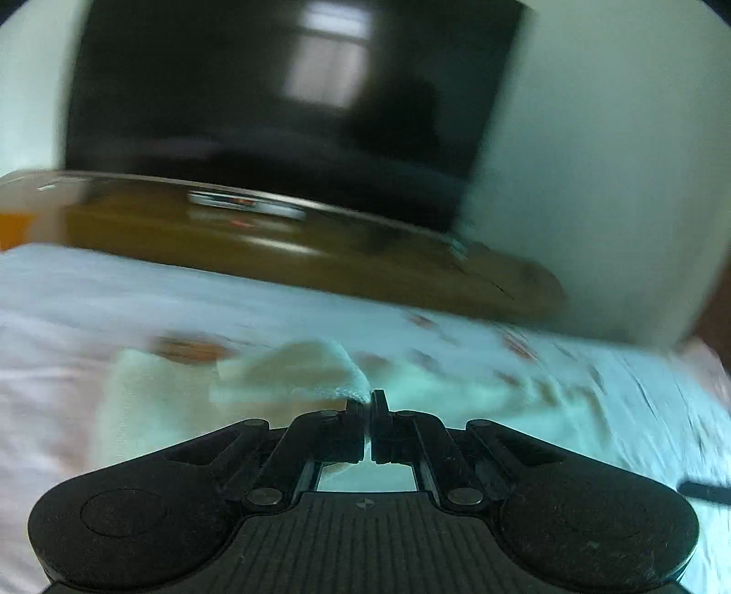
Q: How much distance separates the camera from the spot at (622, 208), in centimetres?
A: 104.0
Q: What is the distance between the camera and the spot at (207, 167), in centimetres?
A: 70.6
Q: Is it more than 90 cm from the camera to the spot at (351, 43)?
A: Nope
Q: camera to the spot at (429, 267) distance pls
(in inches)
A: 32.8
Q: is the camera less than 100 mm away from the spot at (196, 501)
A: Yep
